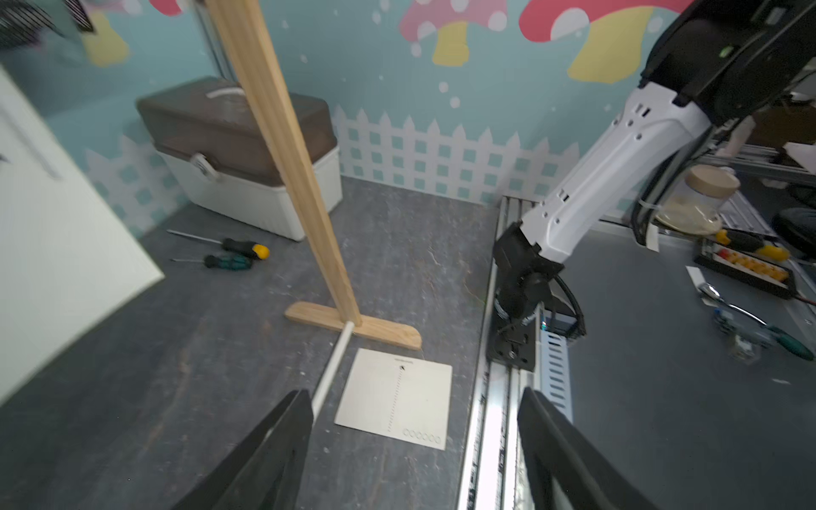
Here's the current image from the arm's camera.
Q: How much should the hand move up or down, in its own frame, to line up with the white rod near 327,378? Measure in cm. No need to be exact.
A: down by 23
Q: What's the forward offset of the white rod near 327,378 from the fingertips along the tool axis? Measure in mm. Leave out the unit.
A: 203
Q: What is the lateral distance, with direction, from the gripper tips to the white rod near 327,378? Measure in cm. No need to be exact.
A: left by 11
